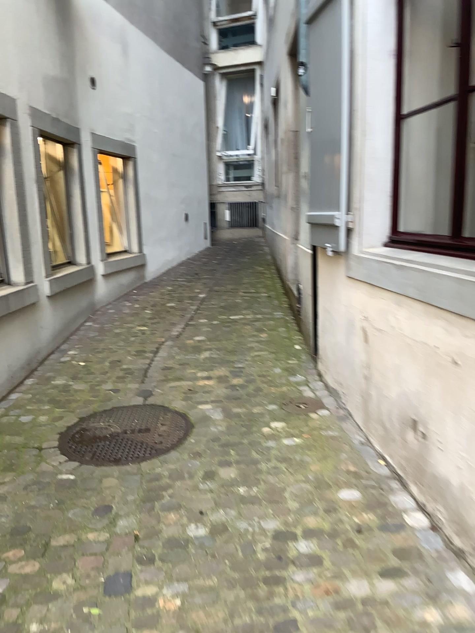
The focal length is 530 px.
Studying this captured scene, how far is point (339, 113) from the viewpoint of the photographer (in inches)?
113

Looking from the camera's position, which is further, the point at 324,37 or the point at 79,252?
the point at 79,252

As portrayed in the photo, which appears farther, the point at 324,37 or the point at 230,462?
the point at 324,37

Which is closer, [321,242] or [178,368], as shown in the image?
[321,242]

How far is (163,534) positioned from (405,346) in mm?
1272

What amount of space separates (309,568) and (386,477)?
711 millimetres

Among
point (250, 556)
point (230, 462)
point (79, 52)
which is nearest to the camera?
point (250, 556)

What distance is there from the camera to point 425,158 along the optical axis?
2.77 meters

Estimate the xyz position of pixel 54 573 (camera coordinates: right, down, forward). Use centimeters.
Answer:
(-66, 96, 193)

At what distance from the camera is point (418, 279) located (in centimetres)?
212

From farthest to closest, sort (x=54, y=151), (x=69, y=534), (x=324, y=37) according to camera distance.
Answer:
1. (x=54, y=151)
2. (x=324, y=37)
3. (x=69, y=534)

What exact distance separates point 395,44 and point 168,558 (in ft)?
8.27

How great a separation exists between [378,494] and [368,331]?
2.68ft

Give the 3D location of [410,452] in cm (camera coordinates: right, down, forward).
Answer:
(76, 62, 230)

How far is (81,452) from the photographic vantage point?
2.77 meters

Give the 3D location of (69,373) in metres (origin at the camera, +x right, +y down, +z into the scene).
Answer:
(-1.24, 0.47, 3.92)

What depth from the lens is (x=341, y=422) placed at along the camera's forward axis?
3.01 metres

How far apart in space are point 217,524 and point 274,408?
3.81 ft

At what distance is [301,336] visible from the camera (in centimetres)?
445

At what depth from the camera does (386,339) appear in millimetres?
2502

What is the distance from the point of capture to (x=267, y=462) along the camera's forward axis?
103 inches

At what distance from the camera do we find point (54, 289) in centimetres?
428

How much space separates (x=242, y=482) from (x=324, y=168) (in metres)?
1.80
